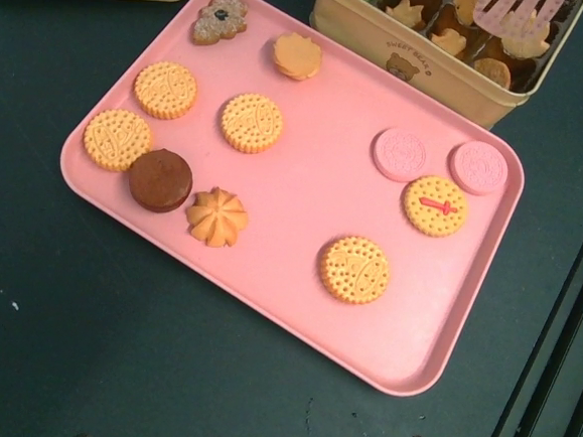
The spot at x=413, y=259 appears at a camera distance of 33.1 cm.
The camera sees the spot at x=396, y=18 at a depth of 35.0 cm.
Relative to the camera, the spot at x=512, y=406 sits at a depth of 31.3 cm.
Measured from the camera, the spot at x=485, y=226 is 35.0 cm away.
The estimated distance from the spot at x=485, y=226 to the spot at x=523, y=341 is 8.7 cm.
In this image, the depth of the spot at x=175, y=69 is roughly 33.2 cm.
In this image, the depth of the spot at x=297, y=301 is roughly 30.6 cm.
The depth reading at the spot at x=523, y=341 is 32.9 cm.
